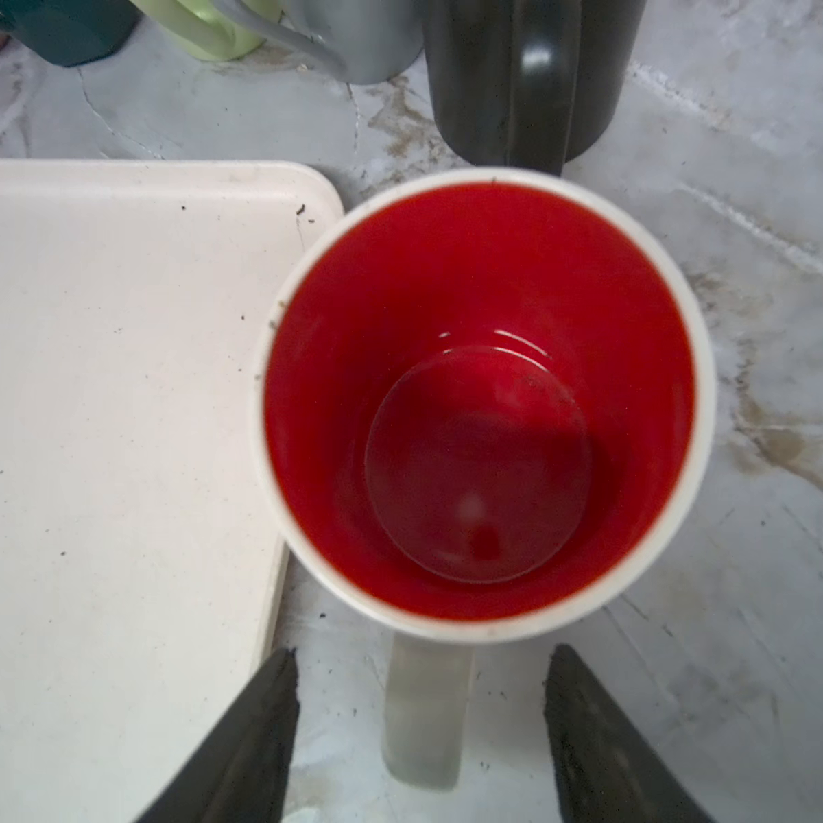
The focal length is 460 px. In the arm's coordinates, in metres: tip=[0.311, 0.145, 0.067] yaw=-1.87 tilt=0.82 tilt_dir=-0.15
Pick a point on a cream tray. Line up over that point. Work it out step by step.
Cream tray: pixel (22, 427)
Going straight down, the gripper lands at: (443, 640)
Offset right in the image ≈ -0.168 m
Offset up in the image ≈ 0.071 m
Image right, in the arm's axes = (cos(yaw), sin(yaw)) = (cos(-1.87), sin(-1.87)) = (-0.295, -0.956)
Image up, in the arm's axes = (-sin(yaw), cos(yaw)) = (0.956, -0.295)
Move = offset right × image right + offset up × image up = -0.168 × (-0.295, -0.956) + 0.071 × (0.956, -0.295) = (0.117, 0.140) m
New position = tip + move = (0.311, 0.145) + (0.117, 0.140) = (0.428, 0.285) m
Distance to move = √(0.117² + 0.140²) = 0.182 m
Lined up before moving (within 0.02 m)? 0.182 ≥ 0.02, so no
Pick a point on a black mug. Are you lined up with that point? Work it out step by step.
Black mug: pixel (522, 70)
Going straight down, the gripper lands at: (443, 640)
Offset right in the image ≈ 0.030 m
Offset up in the image ≈ 0.130 m
Image right, in the arm's axes = (cos(yaw), sin(yaw)) = (cos(-1.87), sin(-1.87)) = (-0.295, -0.956)
Image up, in the arm's axes = (-sin(yaw), cos(yaw)) = (0.956, -0.295)
Move = offset right × image right + offset up × image up = 0.030 × (-0.295, -0.956) + 0.130 × (0.956, -0.295) = (0.115, -0.067) m
New position = tip + move = (0.311, 0.145) + (0.115, -0.067) = (0.426, 0.078) m
Distance to move = √(0.115² + (-0.067)²) = 0.133 m
Lined up (within 0.02 m)? 0.133 ≥ 0.02, so no
